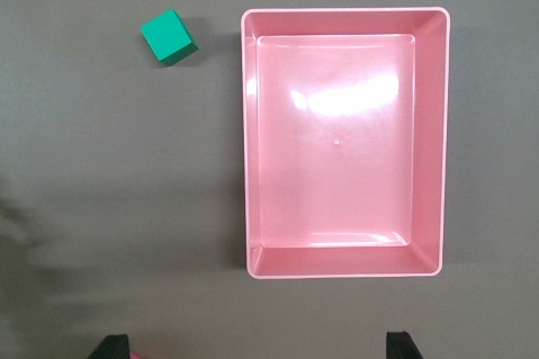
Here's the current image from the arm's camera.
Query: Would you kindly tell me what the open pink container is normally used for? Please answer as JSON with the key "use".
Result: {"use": "holding or storing items"}
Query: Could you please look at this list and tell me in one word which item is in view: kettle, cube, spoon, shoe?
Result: Cube
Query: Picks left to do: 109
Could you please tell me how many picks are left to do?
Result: 109 picks left
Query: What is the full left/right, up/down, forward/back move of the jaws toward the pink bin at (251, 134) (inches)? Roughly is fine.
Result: 1 inch to the left; 3 inches up; 16 inches forward
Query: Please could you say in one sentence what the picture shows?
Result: An empty pink plastic bin sits on a grey surface with a small green block to its upper left, and dark gripper tips show at the bottom edge.
